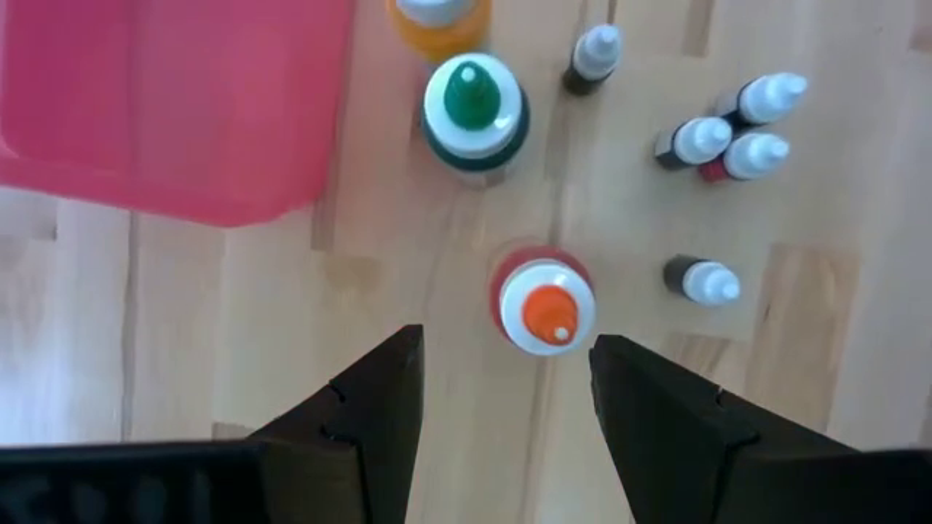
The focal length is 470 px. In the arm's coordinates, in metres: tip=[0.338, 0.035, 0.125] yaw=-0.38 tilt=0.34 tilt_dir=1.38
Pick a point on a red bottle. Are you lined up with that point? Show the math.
Red bottle: pixel (542, 302)
Spot straight below the gripper: (512, 334)
Gap right in the image ≈ 0.008 m
Gap up in the image ≈ 0.010 m
Image right, in the arm's axes = (cos(yaw), sin(yaw)) = (cos(-0.38), sin(-0.38)) = (0.929, -0.371)
Image up, in the arm's axes = (-sin(yaw), cos(yaw)) = (0.371, 0.929)
Move = gap right × image right + gap up × image up = 0.008 × (0.929, -0.371) + 0.010 × (0.371, 0.929) = (0.011, 0.006) m
New position = tip + move = (0.338, 0.035) + (0.011, 0.006) = (0.349, 0.041) m
Length of the move = √(0.011² + 0.006²) = 0.013 m
Lined up (within 0.02 m)? 0.013 < 0.02, so yes
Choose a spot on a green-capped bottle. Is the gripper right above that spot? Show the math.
Green-capped bottle: pixel (474, 108)
Spot straight below the gripper: (512, 334)
Gap right in the image ≈ -0.010 m
Gap up in the image ≈ 0.061 m
Image right, in the arm's axes = (cos(yaw), sin(yaw)) = (cos(-0.38), sin(-0.38)) = (0.929, -0.371)
Image up, in the arm's axes = (-sin(yaw), cos(yaw)) = (0.371, 0.929)
Move = gap right × image right + gap up × image up = -0.010 × (0.929, -0.371) + 0.061 × (0.371, 0.929) = (0.013, 0.060) m
New position = tip + move = (0.338, 0.035) + (0.013, 0.060) = (0.351, 0.095) m
Length of the move = √(0.013² + 0.060²) = 0.061 m
Lined up (within 0.02 m)? 0.061 ≥ 0.02, so no
